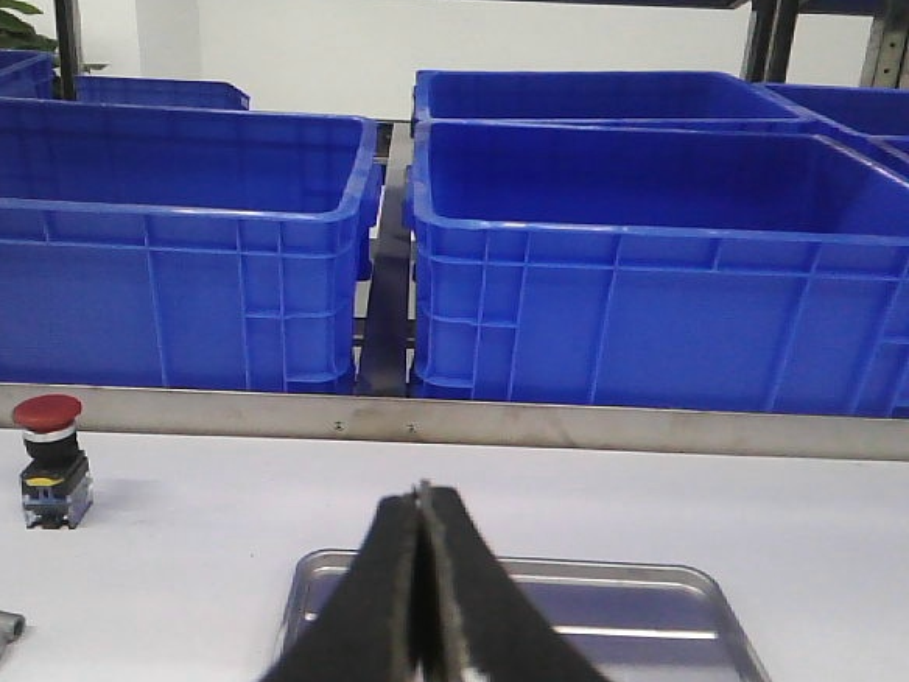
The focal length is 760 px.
[request] Should the TCP slide left or right to align with the tray seen at (654, 626)?
[reply] right
[request] How far is the tray seen at (654, 626) beyond where the jaws currently end, along the gripper axis (cm)? Leave out the unit.
[reply] 22.7
